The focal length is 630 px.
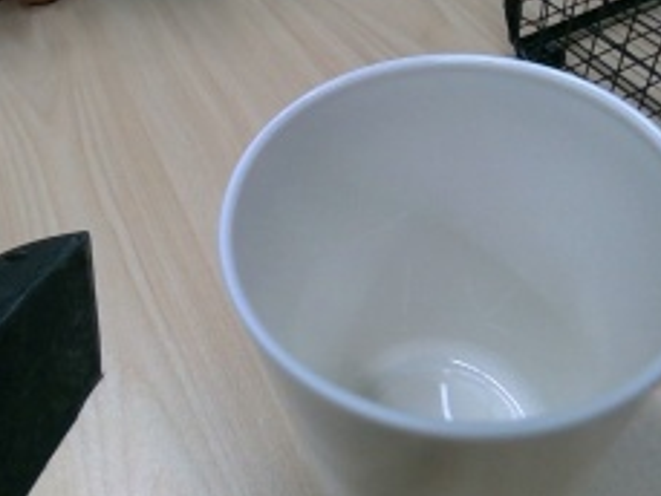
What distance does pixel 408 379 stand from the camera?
0.171m

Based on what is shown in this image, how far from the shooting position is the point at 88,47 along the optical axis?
31.5 centimetres

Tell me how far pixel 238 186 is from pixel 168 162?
0.538 feet

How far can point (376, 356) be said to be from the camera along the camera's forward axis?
167mm

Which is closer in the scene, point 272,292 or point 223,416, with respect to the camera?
point 272,292

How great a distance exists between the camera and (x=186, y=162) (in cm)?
25.6

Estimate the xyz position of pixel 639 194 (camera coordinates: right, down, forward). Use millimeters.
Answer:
(52, -9, 106)

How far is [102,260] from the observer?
0.750 ft

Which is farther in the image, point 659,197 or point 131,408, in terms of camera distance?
point 131,408

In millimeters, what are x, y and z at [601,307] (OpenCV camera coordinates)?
(54, 12, 126)

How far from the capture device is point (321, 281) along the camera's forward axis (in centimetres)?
13.8

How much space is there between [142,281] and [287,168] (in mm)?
124

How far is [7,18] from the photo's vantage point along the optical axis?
0.341 metres

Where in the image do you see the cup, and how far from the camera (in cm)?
[463, 284], 15.6 cm

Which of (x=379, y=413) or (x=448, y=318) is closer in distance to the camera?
(x=379, y=413)

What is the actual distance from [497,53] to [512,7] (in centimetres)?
3.1

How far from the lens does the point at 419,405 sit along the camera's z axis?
0.549 feet

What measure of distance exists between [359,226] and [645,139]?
6.0 cm
